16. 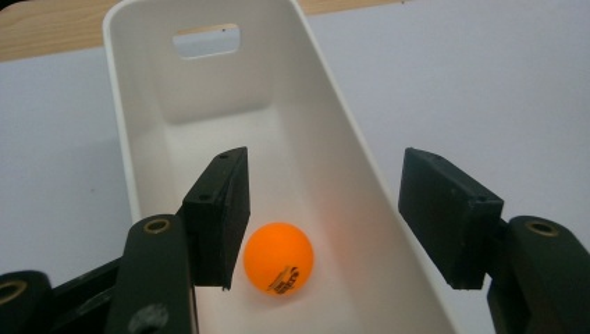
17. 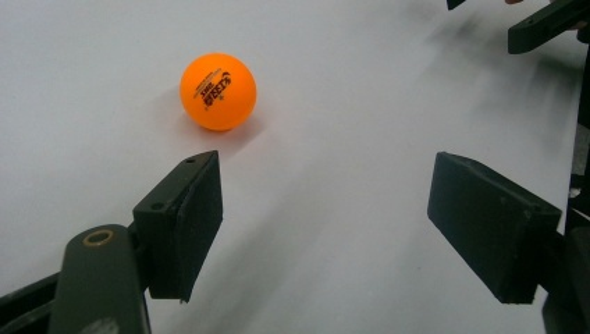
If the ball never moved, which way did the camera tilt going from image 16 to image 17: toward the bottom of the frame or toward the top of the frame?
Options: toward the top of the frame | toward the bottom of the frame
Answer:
toward the bottom of the frame
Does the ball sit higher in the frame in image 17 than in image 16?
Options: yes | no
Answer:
yes
